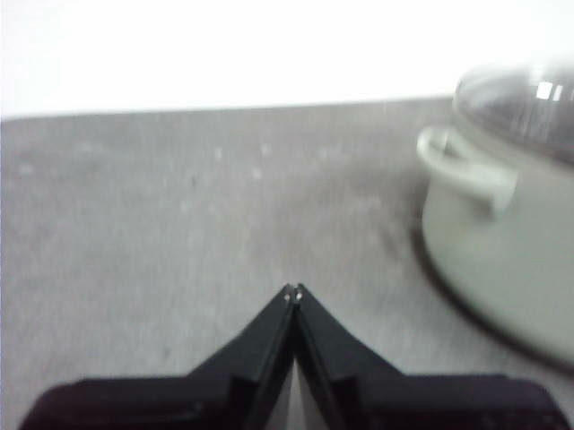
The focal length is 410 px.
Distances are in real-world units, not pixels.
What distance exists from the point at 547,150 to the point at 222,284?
9.53 inches

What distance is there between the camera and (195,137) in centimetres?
61.1

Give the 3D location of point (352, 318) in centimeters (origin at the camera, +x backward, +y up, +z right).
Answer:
(-30.3, -7.7, 4.3)

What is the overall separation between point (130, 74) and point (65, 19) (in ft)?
0.386

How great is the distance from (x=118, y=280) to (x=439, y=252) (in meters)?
0.257

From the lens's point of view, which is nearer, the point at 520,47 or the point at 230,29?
the point at 230,29

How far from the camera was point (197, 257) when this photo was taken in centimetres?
36.3

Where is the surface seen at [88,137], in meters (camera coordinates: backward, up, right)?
(-0.611, 0.117, -0.306)

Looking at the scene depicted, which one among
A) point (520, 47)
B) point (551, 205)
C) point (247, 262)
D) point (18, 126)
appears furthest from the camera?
point (520, 47)

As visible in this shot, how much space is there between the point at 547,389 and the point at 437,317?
0.258 feet

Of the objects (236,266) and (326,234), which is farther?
(326,234)

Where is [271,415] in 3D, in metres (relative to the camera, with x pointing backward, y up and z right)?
(-0.091, -0.044, -0.005)

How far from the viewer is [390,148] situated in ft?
1.892

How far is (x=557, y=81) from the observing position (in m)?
0.356

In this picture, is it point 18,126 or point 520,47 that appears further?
point 520,47

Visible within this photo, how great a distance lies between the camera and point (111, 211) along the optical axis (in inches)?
16.89

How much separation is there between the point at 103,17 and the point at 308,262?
541 millimetres

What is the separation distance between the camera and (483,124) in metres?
0.253

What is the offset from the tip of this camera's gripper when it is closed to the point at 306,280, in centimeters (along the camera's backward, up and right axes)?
(-20.5, -2.7, 1.0)

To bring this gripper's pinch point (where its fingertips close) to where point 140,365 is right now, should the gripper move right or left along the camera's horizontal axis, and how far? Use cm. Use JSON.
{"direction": "left", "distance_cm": 10.0}

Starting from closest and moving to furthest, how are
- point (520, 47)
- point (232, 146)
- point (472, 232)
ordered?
point (472, 232)
point (232, 146)
point (520, 47)

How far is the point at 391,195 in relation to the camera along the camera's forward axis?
1.514ft

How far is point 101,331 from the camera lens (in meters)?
0.291

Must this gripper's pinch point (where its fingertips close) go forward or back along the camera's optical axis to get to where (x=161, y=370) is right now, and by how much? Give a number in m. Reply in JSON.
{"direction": "forward", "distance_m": 0.131}

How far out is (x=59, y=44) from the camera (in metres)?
0.644

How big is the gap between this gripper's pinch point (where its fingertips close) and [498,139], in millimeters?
176

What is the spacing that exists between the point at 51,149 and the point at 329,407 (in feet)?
2.036
